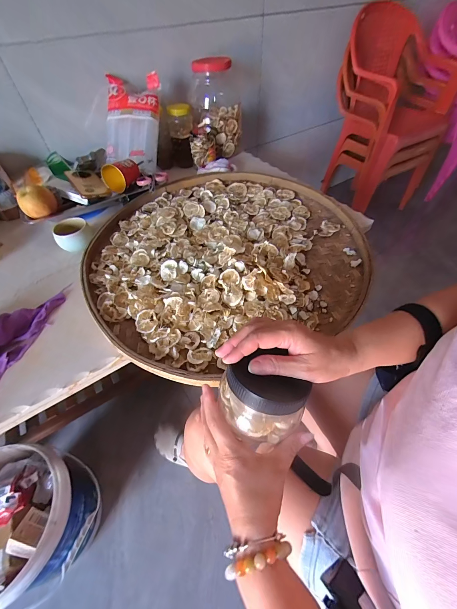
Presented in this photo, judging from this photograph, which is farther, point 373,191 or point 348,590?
point 373,191

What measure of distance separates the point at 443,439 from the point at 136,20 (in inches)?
56.16

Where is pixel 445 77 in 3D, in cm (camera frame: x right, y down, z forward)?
(119.8, -125.1, 145.8)

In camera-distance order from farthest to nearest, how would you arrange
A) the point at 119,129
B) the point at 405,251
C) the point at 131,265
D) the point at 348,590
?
the point at 405,251
the point at 119,129
the point at 131,265
the point at 348,590

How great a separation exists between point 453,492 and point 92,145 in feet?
3.707

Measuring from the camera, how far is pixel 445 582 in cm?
13.2

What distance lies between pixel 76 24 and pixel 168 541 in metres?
1.753

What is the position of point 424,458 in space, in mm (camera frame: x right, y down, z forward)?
(125, 98, 168)

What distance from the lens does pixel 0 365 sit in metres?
0.476

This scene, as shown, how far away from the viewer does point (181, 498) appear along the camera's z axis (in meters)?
0.753

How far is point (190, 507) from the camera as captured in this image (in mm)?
746

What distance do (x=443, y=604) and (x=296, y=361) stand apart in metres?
0.169

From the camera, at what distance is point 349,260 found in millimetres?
618

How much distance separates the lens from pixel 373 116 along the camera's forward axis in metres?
1.098

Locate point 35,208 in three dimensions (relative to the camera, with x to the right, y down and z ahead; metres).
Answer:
(-0.481, -0.239, 0.660)

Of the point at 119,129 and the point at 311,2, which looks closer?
the point at 119,129

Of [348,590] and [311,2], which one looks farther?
[311,2]

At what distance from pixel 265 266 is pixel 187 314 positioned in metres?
0.194

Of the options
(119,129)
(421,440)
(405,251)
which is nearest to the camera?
(421,440)

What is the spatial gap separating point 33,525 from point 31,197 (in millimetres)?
710

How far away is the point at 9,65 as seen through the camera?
0.704 meters

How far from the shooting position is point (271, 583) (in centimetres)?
22.7

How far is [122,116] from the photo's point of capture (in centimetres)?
78.7
